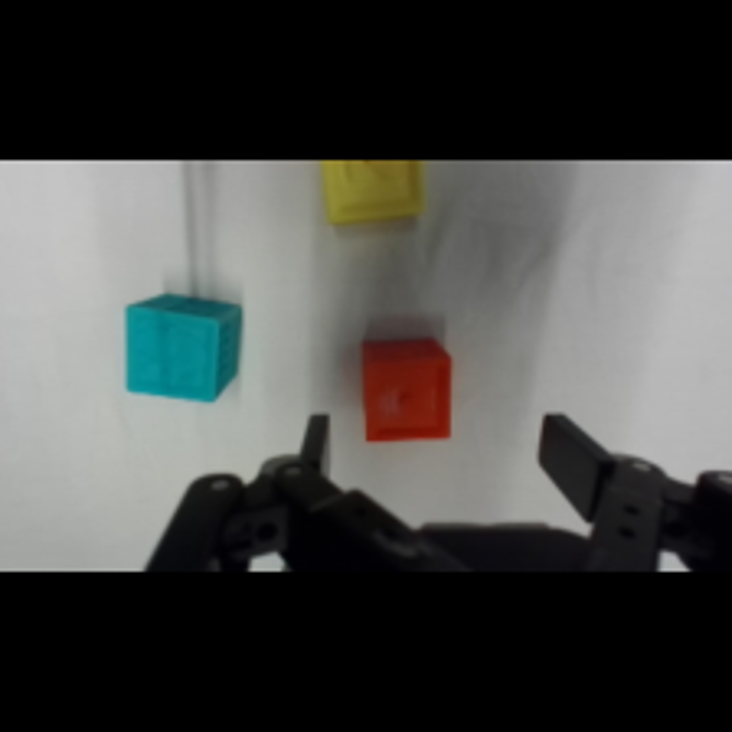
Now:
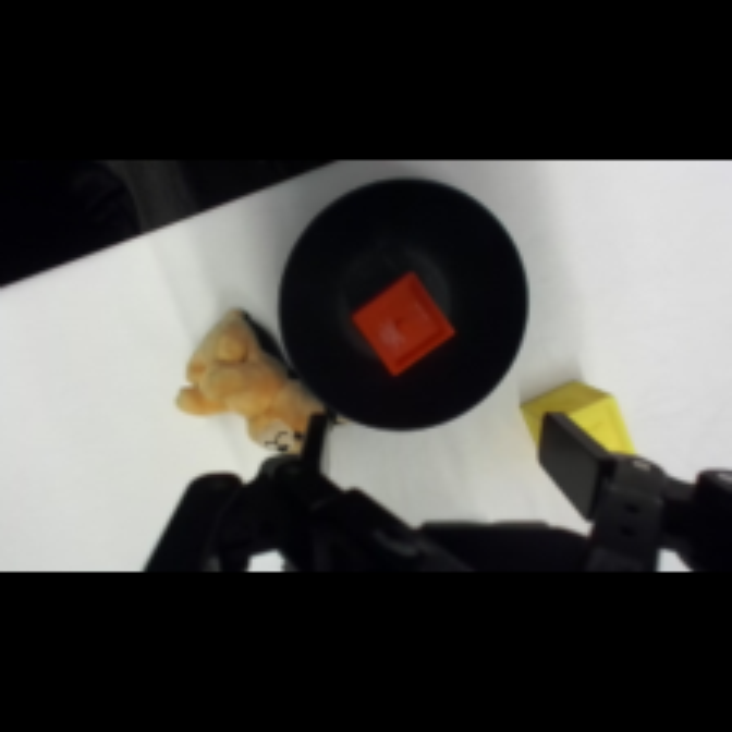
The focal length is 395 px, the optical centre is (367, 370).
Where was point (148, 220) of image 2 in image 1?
out of view
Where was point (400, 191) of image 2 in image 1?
out of view
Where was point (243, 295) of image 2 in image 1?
out of view
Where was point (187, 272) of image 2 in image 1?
out of view
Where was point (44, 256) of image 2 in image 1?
out of view
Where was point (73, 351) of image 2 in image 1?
out of view
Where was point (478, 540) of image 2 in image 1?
on the gripper
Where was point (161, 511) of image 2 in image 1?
out of view
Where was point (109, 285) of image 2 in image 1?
out of view
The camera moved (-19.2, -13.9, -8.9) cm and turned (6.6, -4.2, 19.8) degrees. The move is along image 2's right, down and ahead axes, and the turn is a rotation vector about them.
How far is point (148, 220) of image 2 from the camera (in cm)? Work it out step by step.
In image 1: out of view, so can't triangulate
Depth ≈ 108.4 cm
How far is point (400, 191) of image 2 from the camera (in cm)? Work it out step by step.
In image 1: out of view, so can't triangulate
Depth ≈ 26.8 cm
